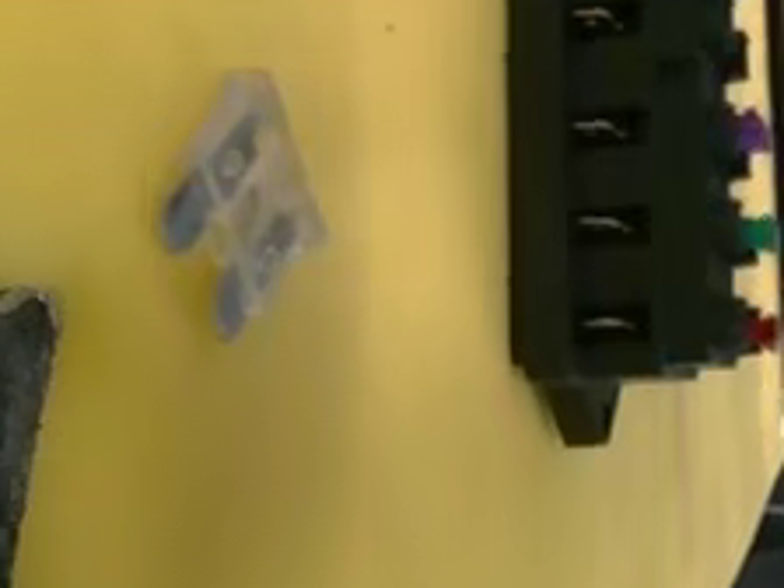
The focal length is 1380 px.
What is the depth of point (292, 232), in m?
0.14
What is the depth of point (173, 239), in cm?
11.3
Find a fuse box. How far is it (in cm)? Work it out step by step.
Position in the image: (638, 103)
Edges: (512, 114), (740, 111)
Size in pixels = √((740 − 512)² + (114 − 111)²) = 228 px
True size ≈ 3.7 cm
Distance from the camera = focal length × true size ÷ size in pixels = 1380 × 3.7 ÷ 228 = 22.4 cm
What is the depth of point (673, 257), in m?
0.21
